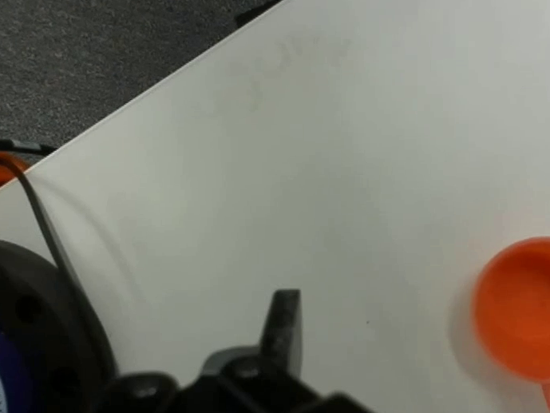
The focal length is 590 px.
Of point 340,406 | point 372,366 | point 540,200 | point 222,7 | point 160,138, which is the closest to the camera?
point 340,406

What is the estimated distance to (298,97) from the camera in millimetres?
278

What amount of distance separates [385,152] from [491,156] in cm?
4.8

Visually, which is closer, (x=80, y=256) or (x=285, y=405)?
(x=285, y=405)

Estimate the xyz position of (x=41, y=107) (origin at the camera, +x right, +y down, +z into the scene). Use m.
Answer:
(-0.424, -0.180, 1.146)

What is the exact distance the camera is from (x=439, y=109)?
0.262 meters

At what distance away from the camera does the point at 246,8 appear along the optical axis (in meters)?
1.046

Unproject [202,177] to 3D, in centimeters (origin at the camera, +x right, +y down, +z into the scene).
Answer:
(-3.5, -1.4, 29.3)

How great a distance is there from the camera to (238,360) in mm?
116

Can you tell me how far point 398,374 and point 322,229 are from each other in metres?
0.078

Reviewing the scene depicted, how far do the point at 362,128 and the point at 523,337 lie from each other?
0.120 metres

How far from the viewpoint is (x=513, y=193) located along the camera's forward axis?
0.837 ft

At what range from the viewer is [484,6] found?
0.255 metres

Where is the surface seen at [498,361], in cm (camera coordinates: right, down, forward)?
(9.5, 6.6, 23.9)

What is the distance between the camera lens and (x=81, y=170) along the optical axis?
1.014 feet

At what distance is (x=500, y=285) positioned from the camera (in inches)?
9.94

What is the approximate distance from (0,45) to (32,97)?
0.112 metres

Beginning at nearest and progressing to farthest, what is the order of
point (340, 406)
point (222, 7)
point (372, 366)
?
point (340, 406) → point (372, 366) → point (222, 7)

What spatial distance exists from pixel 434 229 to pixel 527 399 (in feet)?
0.296

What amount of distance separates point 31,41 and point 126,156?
37.58 inches

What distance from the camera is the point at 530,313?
0.249 meters

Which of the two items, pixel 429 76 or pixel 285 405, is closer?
pixel 285 405

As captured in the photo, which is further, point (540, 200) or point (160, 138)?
point (160, 138)
